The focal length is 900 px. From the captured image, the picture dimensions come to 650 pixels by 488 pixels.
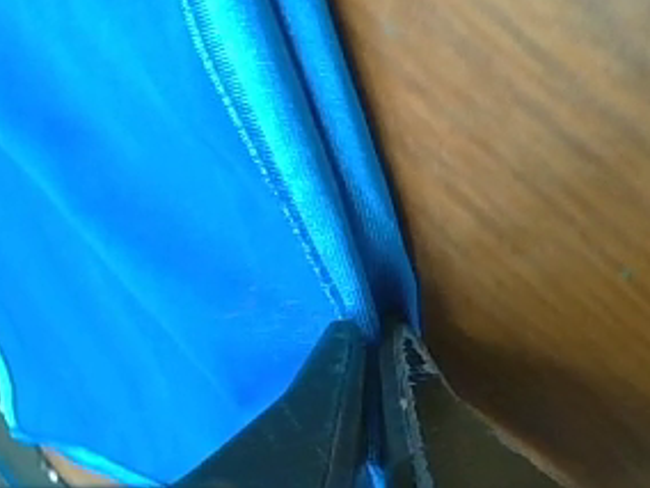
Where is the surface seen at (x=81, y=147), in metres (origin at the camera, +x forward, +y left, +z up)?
(0.201, 0.053, 0.021)

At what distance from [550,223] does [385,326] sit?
0.121 ft

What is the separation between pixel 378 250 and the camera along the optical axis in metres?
0.138

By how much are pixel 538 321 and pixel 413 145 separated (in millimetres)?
31

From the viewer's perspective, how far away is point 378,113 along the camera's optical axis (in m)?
0.130

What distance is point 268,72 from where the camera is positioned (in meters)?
0.130

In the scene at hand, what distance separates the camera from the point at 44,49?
0.638 ft

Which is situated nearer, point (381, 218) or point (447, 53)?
point (447, 53)

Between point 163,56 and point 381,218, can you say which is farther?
point 163,56

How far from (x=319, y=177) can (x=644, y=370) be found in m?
0.054

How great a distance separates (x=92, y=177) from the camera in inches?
8.02

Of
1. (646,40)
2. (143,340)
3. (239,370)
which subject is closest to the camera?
(646,40)

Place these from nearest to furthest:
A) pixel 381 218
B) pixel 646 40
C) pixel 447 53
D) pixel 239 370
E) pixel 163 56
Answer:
pixel 646 40
pixel 447 53
pixel 381 218
pixel 163 56
pixel 239 370

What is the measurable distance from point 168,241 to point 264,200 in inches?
1.57

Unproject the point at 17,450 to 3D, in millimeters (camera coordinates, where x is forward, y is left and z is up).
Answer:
(398, 132, -89)

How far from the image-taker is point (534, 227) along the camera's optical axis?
0.117 meters

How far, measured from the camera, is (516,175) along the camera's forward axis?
4.55 inches

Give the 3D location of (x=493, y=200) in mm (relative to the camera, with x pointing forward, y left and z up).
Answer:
(121, -23, 6)

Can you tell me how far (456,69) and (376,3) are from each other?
0.015 m

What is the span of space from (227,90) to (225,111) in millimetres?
13

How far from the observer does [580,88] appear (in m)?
0.102

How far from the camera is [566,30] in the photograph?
100mm

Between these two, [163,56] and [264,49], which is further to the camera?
[163,56]
